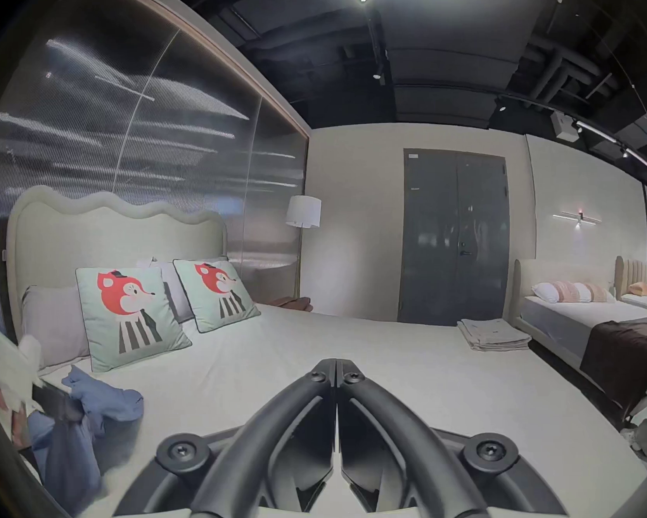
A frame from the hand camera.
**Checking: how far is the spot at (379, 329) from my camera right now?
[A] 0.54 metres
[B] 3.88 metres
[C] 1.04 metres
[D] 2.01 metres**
[C]

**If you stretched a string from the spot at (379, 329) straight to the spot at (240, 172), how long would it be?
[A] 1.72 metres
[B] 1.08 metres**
[A]

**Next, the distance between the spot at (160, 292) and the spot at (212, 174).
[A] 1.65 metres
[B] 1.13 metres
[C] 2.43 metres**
[B]

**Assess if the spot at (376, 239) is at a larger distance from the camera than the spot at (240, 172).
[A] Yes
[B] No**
[A]

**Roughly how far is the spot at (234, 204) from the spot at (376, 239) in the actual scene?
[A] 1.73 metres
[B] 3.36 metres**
[A]

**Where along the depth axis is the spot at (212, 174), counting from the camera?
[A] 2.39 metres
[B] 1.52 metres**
[B]

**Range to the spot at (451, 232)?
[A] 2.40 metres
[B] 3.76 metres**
[A]

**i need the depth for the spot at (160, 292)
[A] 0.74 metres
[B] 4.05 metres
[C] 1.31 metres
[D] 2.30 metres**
[A]

